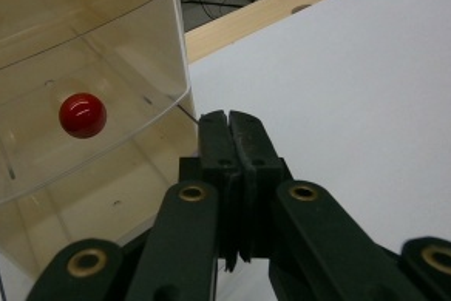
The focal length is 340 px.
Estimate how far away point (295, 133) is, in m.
0.296
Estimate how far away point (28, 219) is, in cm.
23.8
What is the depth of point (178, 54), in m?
0.170
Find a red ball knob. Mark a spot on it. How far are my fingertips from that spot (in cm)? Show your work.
Where the fingertips would meet: pixel (227, 138), depth ≈ 11.4 cm
Red ball knob: pixel (82, 111), depth ≈ 12.6 cm
Ahead = object depth - fingertip depth = 12.6 - 11.4 = 1.2 cm
Right of the fingertips ≈ -5.3 cm
Down from the fingertips ≈ -0.9 cm
Total distance = √(ahead² + right² + down²) = √(1.2² + (-5.3)² + (-0.9)²) = 5.5 cm
